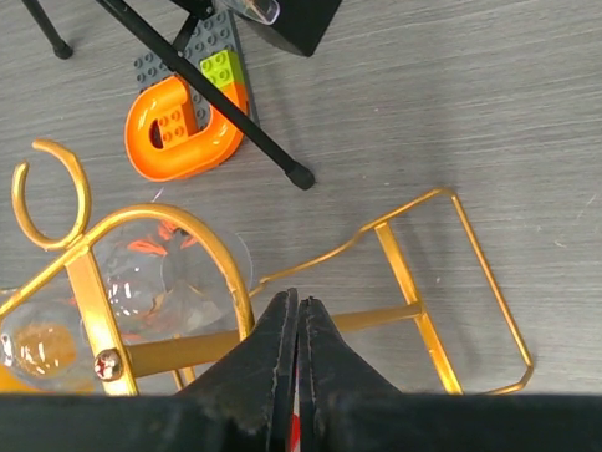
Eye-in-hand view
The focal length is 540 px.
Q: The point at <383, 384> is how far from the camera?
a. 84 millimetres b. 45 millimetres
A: a. 84 millimetres
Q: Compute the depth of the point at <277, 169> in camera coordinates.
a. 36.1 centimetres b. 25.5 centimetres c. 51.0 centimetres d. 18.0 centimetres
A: c. 51.0 centimetres
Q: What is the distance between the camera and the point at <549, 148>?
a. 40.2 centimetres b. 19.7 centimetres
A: a. 40.2 centimetres
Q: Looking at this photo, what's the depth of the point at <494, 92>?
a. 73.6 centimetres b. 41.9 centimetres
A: b. 41.9 centimetres
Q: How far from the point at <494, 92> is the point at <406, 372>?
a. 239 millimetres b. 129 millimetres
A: a. 239 millimetres
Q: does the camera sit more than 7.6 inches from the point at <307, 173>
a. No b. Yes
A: b. Yes
